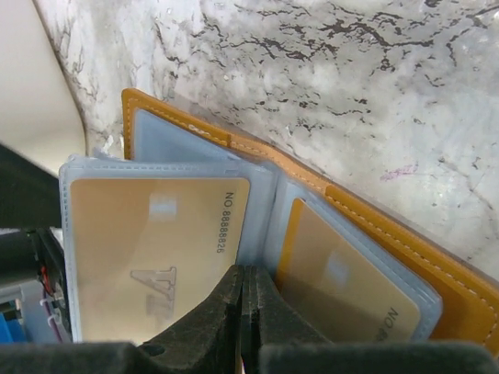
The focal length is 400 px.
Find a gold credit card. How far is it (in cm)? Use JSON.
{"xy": [155, 225], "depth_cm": 12.2}
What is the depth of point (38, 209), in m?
0.13
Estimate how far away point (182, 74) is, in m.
0.17
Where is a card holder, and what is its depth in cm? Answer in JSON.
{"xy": [481, 314], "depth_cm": 8.8}
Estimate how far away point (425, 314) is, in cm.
9.1
